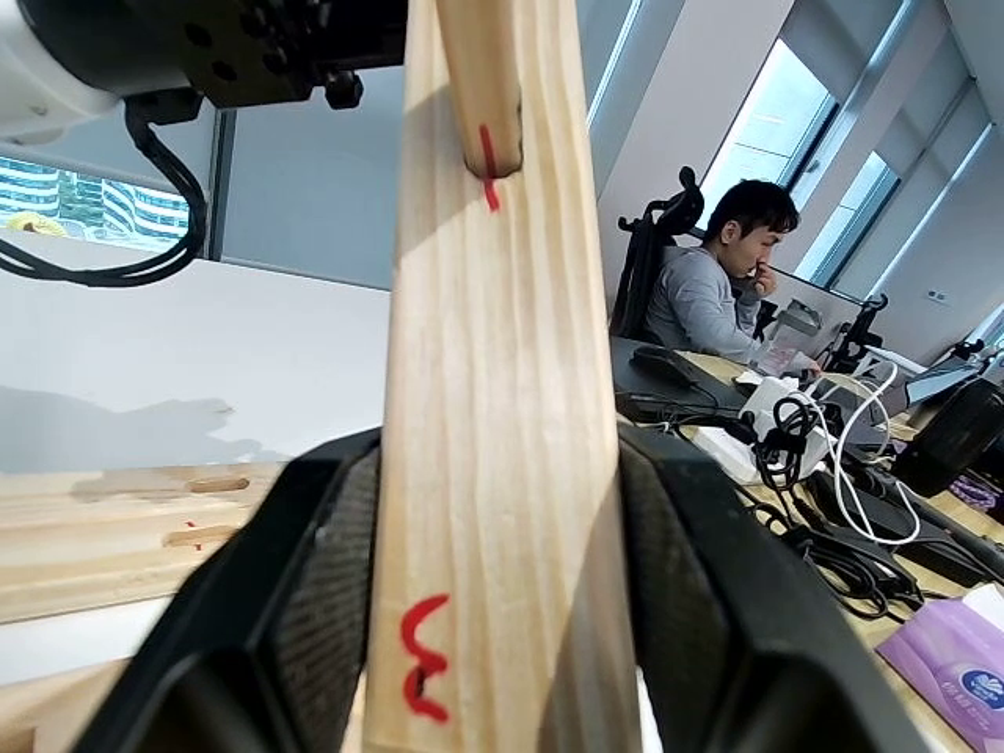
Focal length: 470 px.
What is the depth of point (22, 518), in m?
0.211
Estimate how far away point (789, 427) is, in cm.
59.1
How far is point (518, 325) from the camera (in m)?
0.091
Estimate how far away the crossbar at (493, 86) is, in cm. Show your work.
Real span ≈ 1.2 cm
Endpoints: (453, 90), (518, 85)
Span in pixels = √((518 - 453)² + (90 - 85)²) = 65 px
Depth = focal length × real span / span in pixels = 470 × 1.2 / 65 = 8.7 cm
